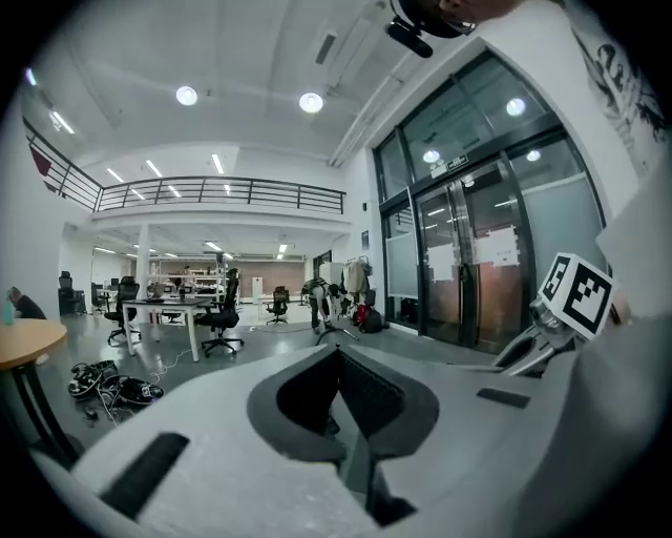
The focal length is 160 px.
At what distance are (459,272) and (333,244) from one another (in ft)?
13.936

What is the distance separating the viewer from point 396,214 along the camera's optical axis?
3.258 metres

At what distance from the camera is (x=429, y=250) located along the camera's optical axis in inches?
96.30

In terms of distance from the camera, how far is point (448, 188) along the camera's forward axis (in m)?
2.006

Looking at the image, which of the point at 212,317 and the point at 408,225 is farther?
the point at 408,225

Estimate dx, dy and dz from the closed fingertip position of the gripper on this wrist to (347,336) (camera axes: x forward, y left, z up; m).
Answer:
(2.668, -0.201, -1.203)

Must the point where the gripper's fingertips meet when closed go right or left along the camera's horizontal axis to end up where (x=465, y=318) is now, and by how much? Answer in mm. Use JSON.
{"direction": "right", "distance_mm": 1849}

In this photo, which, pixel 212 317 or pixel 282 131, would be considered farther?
pixel 282 131

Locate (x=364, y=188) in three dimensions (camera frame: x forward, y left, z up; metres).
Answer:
(3.703, -0.736, 2.024)

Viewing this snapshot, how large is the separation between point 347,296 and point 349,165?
400.9 cm

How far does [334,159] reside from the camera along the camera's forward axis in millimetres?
4441

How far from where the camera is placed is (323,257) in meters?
6.964

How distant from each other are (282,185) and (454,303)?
187.20 inches

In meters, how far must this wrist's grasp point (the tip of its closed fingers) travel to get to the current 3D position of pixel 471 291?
2.525

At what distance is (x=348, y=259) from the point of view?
455.2cm

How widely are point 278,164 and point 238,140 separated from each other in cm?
142.5

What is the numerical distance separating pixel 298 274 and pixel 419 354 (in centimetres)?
656.9

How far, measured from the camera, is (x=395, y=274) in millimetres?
3280

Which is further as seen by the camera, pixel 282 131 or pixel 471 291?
pixel 282 131

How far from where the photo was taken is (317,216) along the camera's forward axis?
13.137 ft

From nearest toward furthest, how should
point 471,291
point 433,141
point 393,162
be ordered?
point 471,291
point 433,141
point 393,162

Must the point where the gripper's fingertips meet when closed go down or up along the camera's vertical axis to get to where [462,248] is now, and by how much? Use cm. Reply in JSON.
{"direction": "up", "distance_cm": 34.5}

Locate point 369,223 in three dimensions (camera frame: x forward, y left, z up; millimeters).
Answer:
(3572, -780, 1065)

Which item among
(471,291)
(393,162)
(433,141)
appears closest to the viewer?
(471,291)

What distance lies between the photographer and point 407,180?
2.782m

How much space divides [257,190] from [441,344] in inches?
205.41

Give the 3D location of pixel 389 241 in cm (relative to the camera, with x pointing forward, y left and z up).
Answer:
(344.3, -120.6, 62.6)
